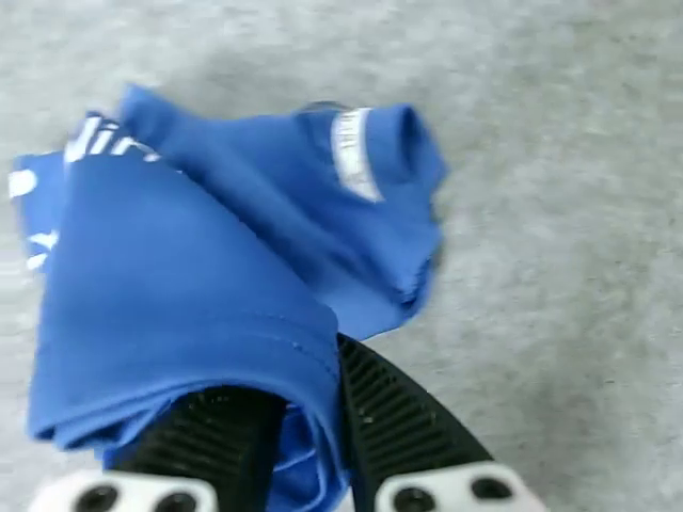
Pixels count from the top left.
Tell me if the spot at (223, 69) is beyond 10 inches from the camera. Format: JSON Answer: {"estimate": false}
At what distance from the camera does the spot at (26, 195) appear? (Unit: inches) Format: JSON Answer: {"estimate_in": 7.4}
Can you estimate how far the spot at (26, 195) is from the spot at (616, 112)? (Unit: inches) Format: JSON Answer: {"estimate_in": 9.4}
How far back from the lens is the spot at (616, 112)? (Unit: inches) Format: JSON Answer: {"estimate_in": 7.8}
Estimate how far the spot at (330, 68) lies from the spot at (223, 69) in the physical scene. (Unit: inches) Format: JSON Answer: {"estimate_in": 1.7}
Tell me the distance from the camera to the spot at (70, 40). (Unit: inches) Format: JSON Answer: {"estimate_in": 7.8}
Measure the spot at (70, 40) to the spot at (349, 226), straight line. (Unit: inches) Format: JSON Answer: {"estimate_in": 5.4}
